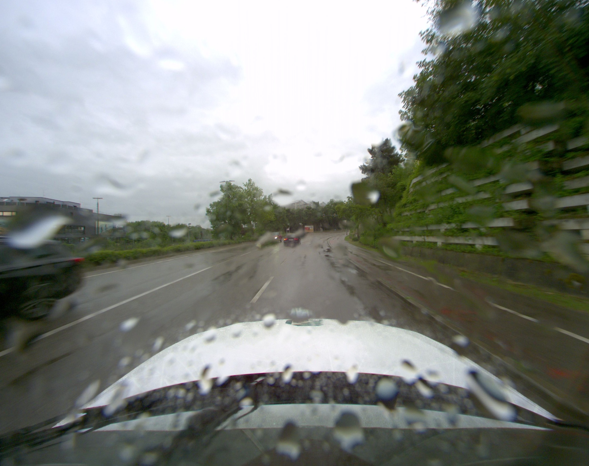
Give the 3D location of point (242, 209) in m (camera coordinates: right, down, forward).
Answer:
(-7.40, -3.37, 32.92)

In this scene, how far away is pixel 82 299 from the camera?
5021 millimetres

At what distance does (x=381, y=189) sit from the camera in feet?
77.1

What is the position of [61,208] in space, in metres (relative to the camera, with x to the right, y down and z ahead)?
(-72.27, -7.61, 73.35)

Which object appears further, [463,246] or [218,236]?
[218,236]

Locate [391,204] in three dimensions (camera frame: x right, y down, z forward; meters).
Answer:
(11.81, -3.47, 27.46)

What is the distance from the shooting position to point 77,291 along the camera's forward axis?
4.90m

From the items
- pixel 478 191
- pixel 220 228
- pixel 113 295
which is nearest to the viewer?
pixel 113 295

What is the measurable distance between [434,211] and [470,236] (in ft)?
10.4

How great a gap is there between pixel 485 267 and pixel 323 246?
17147 mm

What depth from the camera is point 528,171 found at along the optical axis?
6.97m

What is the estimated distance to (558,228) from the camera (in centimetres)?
590

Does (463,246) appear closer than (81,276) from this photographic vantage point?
No

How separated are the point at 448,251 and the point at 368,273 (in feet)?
12.9

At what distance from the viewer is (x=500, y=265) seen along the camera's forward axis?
21.6ft

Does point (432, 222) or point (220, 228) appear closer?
point (432, 222)

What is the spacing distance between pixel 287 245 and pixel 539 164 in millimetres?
20554

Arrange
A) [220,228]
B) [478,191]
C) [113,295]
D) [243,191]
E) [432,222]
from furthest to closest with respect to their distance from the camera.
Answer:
[243,191] → [220,228] → [432,222] → [478,191] → [113,295]

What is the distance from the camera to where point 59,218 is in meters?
72.5

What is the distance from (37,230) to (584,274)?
103527 millimetres

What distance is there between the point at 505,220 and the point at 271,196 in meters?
47.0

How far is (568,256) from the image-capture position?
5372 mm

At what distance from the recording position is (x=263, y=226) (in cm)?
4983
